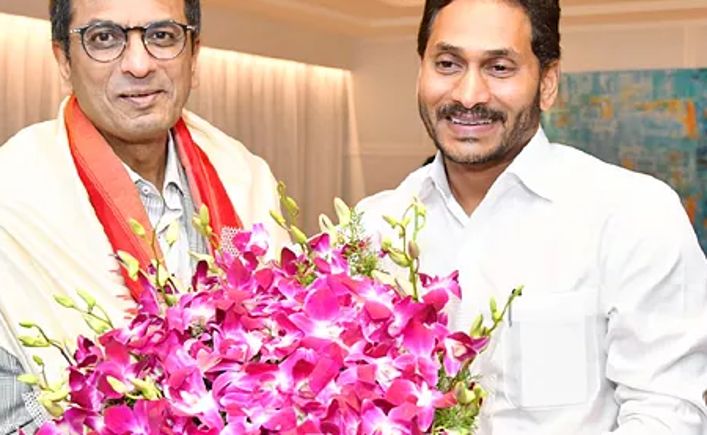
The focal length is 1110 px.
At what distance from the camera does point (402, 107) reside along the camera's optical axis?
9.51 meters

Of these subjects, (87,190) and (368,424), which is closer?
(368,424)

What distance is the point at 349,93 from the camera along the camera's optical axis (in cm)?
976

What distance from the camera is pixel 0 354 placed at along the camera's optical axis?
1.49 meters

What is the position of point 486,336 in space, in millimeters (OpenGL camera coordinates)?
(112, -101, -940)

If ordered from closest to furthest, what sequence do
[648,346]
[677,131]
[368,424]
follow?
[368,424] < [648,346] < [677,131]

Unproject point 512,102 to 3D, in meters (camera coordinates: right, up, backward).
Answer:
(0.24, 0.17, -1.69)

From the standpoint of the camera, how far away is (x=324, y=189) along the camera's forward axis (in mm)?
9338

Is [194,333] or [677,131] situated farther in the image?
[677,131]

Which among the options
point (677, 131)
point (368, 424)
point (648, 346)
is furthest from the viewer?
point (677, 131)

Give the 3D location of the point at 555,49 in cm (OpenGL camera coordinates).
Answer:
(32, 27, -178)

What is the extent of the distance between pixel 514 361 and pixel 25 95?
5012 millimetres

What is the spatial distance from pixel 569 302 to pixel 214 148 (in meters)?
0.66

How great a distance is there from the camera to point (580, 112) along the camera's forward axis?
8354 millimetres

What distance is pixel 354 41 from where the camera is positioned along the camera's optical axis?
380 inches

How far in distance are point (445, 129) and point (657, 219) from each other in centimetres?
34

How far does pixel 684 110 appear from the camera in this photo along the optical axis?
8.07 metres

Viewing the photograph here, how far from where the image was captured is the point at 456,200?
6.04ft

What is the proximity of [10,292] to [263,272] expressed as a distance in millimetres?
692

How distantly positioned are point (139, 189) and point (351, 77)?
26.4 ft

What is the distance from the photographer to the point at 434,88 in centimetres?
171

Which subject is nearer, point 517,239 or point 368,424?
point 368,424

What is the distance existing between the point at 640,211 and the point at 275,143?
285 inches
